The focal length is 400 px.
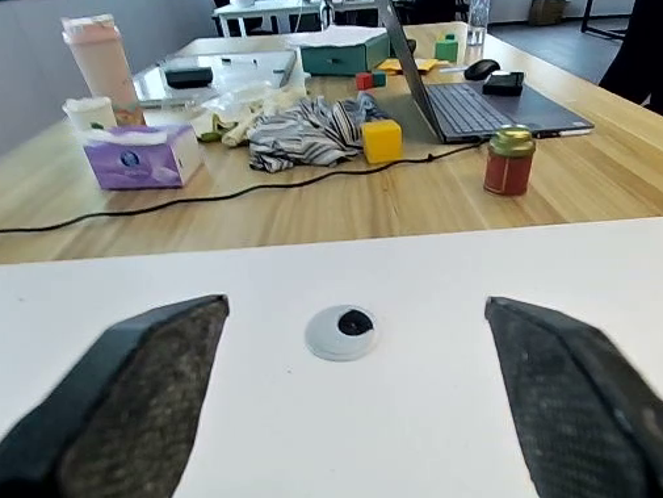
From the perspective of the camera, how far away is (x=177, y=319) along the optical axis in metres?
0.076

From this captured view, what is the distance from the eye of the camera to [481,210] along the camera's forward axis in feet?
1.527

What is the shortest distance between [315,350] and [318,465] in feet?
0.287

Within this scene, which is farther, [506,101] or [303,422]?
[506,101]

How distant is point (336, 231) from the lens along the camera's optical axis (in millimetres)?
460

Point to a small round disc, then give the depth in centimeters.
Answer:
(343, 331), 31.2 centimeters

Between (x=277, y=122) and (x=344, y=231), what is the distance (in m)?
0.299

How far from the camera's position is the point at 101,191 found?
0.610m

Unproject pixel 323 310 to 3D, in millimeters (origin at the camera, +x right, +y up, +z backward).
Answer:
(-6, -53, -334)

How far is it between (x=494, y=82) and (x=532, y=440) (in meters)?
0.872

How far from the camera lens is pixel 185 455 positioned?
0.078 meters

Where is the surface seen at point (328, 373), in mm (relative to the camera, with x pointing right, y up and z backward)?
(-2, -90, -281)

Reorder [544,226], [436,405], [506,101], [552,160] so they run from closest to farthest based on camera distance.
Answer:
[436,405], [544,226], [552,160], [506,101]

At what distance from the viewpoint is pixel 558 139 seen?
23.48 inches

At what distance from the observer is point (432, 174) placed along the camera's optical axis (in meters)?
0.554

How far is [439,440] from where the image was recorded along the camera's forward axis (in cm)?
23.1

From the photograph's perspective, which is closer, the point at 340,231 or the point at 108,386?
the point at 108,386

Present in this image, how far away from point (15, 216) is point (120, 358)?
0.649 metres
